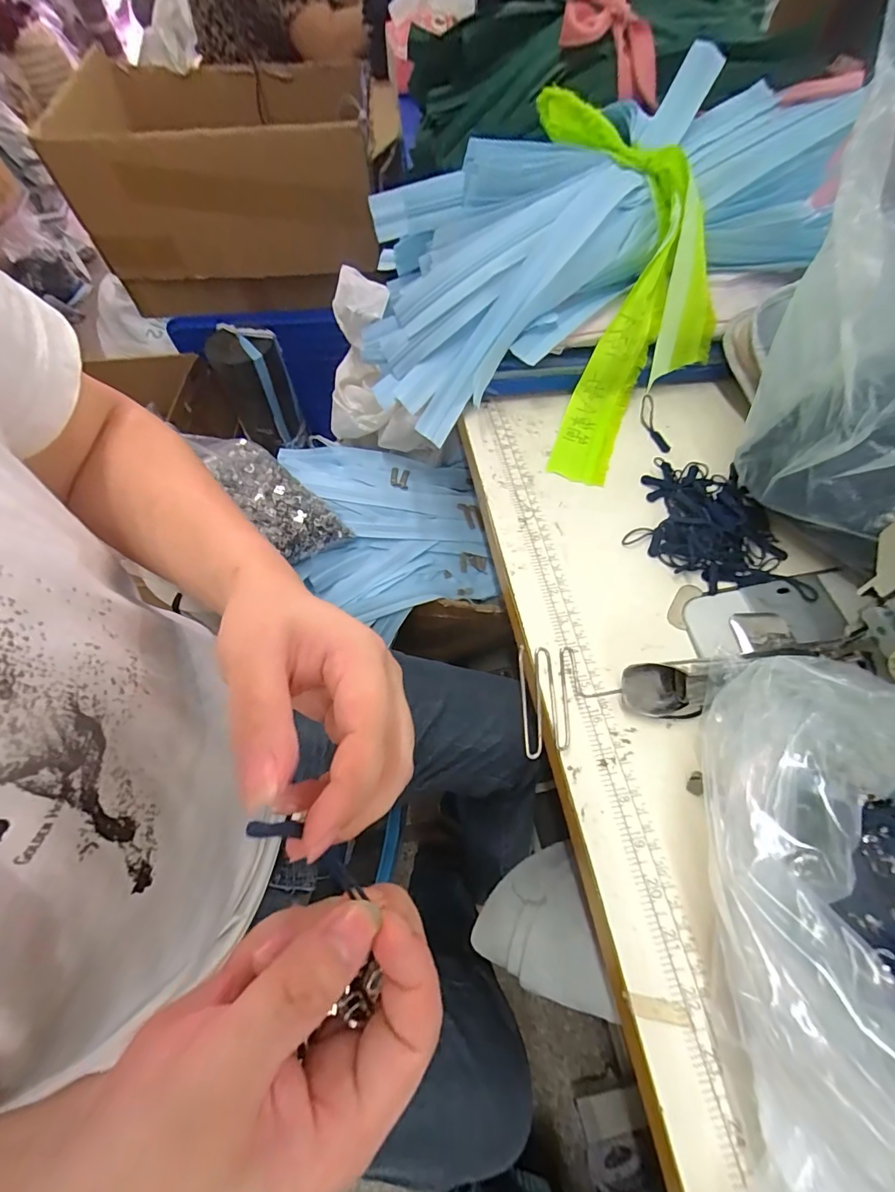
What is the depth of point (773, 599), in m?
0.343
